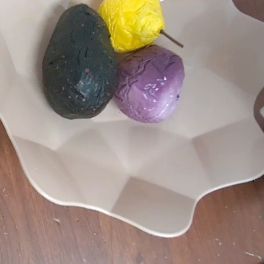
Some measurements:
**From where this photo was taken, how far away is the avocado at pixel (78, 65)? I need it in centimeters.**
It's about 22.8 centimeters away.

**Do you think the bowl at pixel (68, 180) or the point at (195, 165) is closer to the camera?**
Looks like the bowl at pixel (68, 180).

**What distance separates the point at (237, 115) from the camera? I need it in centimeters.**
30.5 centimeters from the camera.

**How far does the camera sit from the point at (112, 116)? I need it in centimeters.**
Estimated at 28.8 centimeters.

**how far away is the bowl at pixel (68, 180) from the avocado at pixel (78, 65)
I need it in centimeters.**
Roughly 7.9 centimeters in a straight line.

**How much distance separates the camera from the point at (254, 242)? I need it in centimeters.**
Roughly 36.1 centimeters.

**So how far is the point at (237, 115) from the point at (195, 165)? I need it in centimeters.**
roughly 5.7 centimeters

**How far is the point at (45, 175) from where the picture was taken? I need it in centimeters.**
20.1 centimeters from the camera.

